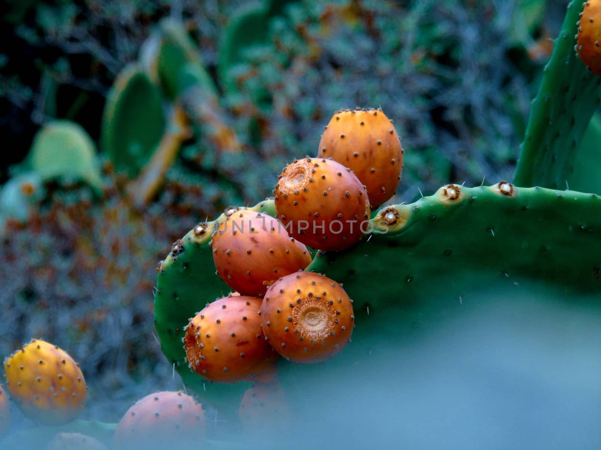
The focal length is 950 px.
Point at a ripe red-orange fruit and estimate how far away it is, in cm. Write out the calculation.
Pixel: (255, 251)
Endpoints: (211, 244), (309, 262)
Apparent size = √((309 − 211)² + (262 − 244)²) = 100 px
True size ≈ 6.2 cm
Distance = focal length × true size ÷ apparent size = 950 × 6.2 ÷ 100 = 58.9 cm
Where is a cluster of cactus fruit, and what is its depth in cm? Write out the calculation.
Pixel: (284, 257)
Endpoints: (219, 381), (380, 110)
Apparent size = √((380 − 219)² + (381 − 110)²) = 315 px
True size ≈ 19.0 cm
Distance = focal length × true size ÷ apparent size = 950 × 19.0 ÷ 315 = 57.3 cm
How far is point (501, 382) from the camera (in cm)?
55.7
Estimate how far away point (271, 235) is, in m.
0.587
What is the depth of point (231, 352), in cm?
57.0
